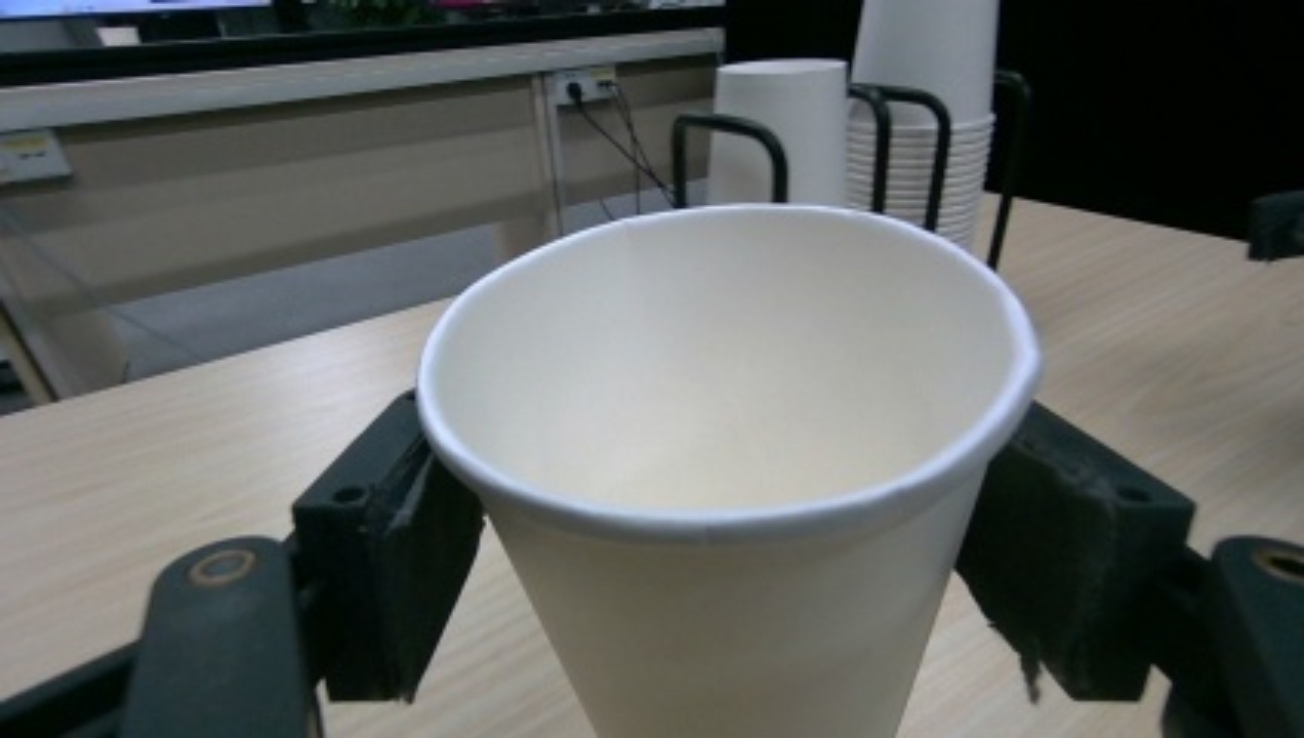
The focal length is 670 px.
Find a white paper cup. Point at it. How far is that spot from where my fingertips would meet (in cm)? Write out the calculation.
Where the fingertips would meet: pixel (709, 413), depth ≈ 11.4 cm
White paper cup: pixel (727, 385), depth ≈ 12.2 cm
Ahead = object depth - fingertip depth = 12.2 - 11.4 = 0.8 cm
Right of the fingertips ≈ 0.4 cm
Down from the fingertips ≈ -0.4 cm
Straight-line distance = √(ahead² + right² + down²) = √(0.8² + 0.4² + (-0.4)²) = 1.0 cm
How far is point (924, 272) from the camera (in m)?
0.088
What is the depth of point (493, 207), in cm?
170.6
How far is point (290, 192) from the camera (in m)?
1.444
